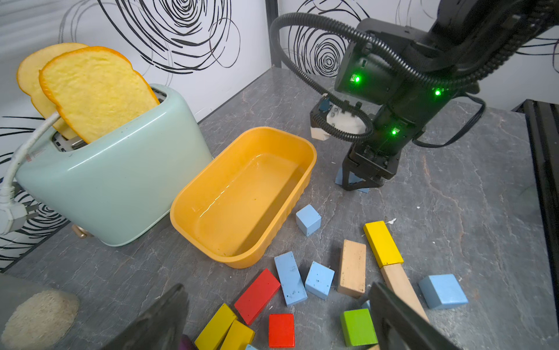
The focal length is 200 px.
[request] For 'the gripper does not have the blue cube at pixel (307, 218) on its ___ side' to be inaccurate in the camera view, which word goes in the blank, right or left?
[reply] right
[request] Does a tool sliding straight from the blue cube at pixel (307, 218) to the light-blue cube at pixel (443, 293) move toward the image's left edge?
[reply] no
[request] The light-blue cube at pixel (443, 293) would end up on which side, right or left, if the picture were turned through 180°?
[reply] left
